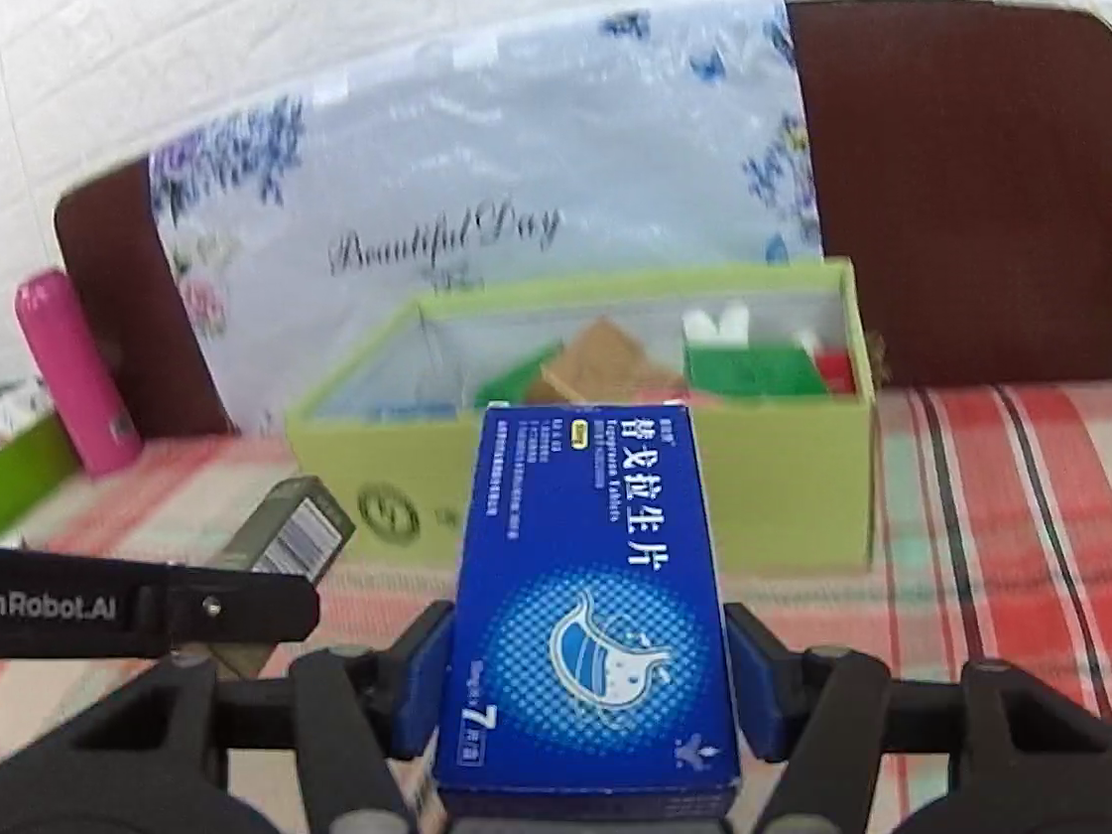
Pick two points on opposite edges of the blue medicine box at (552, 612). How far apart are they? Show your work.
Physical size ≈ 4.9 cm
Endpoints: (454, 613), (720, 611)
Size in pixels = sqrt((720 - 454)^2 + (613 - 611)^2) = 266 px
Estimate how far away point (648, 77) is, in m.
0.384
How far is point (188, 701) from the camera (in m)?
0.075
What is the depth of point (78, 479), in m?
0.573
